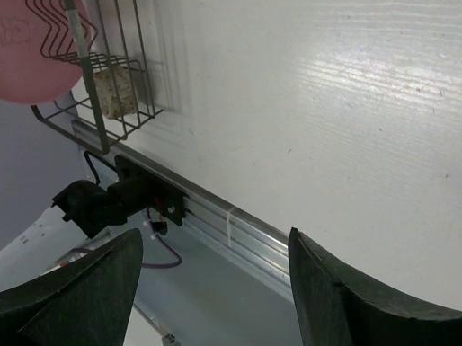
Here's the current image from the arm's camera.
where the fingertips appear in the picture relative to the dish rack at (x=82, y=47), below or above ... below
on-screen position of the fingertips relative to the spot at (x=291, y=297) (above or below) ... above
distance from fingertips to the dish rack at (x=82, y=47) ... 32 cm
